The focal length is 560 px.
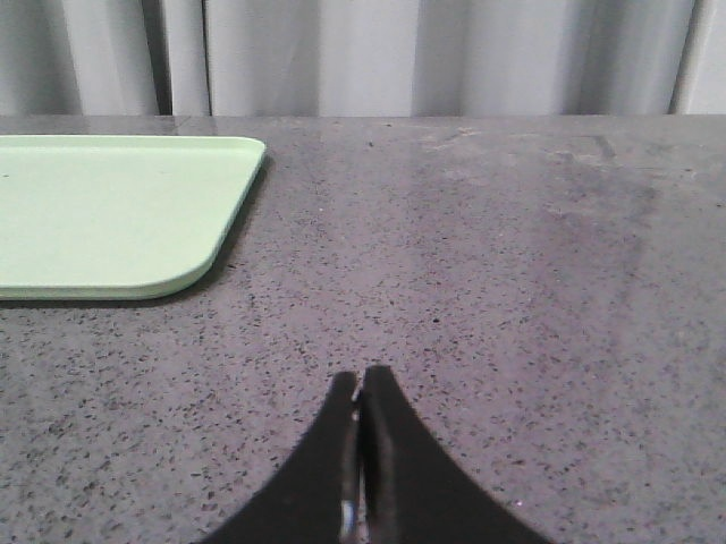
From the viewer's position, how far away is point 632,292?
0.30m

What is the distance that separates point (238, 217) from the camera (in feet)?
1.27

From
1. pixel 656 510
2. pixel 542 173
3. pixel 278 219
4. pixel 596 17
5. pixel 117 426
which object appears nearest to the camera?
pixel 656 510

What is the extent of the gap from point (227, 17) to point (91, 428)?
1.650ft

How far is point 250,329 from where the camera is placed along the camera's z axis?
26.8cm

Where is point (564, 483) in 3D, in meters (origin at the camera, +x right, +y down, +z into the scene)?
(0.069, 0.076, 0.190)

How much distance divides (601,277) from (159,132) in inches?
18.03

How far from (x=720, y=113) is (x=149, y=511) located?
27.27 inches

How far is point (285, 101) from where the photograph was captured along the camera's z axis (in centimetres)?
65.3

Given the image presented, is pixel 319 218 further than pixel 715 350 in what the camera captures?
Yes

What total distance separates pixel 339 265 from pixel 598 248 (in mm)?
158

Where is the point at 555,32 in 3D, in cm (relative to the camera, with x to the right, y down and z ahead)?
(21.0, -24.3, 60.3)

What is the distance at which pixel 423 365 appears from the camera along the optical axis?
0.800 ft

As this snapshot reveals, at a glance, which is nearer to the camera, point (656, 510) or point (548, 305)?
point (656, 510)

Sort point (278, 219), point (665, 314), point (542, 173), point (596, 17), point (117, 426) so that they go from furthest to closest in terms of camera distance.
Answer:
point (596, 17), point (542, 173), point (278, 219), point (665, 314), point (117, 426)

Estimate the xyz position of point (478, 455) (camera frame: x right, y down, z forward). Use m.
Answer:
(0.042, 0.070, 0.200)

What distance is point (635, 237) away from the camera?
35.6cm

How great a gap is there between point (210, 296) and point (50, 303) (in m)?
0.08

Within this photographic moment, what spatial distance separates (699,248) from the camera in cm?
34.1

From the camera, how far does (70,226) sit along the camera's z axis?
367 millimetres

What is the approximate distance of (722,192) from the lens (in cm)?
42.4

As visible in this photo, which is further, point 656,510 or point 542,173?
point 542,173

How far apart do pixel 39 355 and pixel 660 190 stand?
0.42 m
